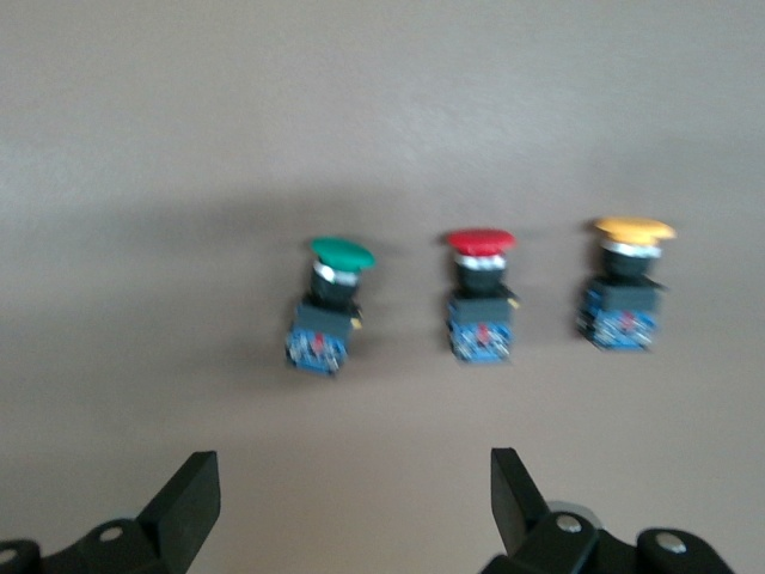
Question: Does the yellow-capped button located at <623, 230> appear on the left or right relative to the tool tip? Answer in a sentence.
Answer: Relative to the end effector, the yellow-capped button located at <623, 230> falls on the right.

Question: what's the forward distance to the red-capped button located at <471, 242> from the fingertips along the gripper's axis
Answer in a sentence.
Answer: In the pointing direction, the distance still to close between the jaws and the red-capped button located at <471, 242> is 10.7 cm.

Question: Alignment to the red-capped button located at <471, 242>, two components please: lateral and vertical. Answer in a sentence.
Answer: Lining up the fingers on the red-capped button located at <471, 242> means moving them 6.1 cm to the right and 7.4 cm up.

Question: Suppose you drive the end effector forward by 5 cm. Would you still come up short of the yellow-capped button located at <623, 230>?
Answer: Yes.

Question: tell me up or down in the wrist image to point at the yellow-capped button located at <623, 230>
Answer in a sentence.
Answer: The gripper, to aim squarely at the yellow-capped button located at <623, 230>, must move in the image up.

